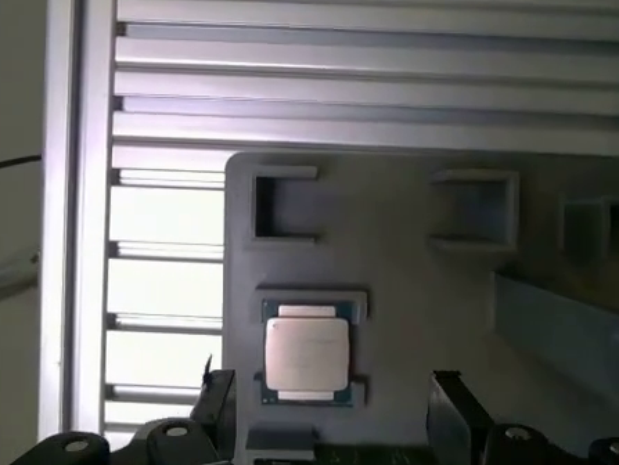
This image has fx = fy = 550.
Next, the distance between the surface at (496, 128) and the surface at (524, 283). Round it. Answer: 9 cm.
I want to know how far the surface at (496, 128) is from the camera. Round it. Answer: 30 cm.
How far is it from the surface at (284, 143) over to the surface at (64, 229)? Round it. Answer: 13 cm.
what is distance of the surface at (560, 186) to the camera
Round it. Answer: 29 cm.
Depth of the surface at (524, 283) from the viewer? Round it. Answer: 26 cm.
